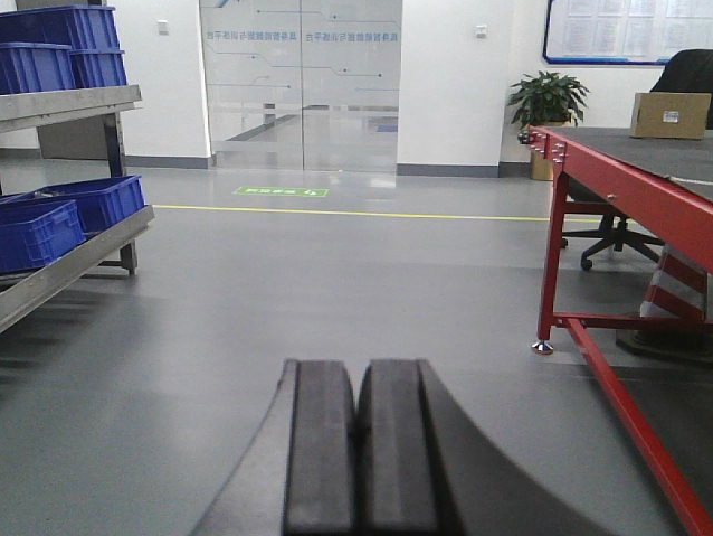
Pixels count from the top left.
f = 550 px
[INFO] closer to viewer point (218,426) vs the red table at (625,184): The red table at (625,184).
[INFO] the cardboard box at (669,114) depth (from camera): 1.87 meters.
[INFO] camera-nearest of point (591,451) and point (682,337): Point (591,451).
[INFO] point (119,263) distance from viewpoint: 2.72 meters.
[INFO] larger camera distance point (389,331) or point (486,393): Point (389,331).
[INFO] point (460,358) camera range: 2.01 meters.
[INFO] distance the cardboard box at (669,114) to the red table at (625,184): 0.76 meters.
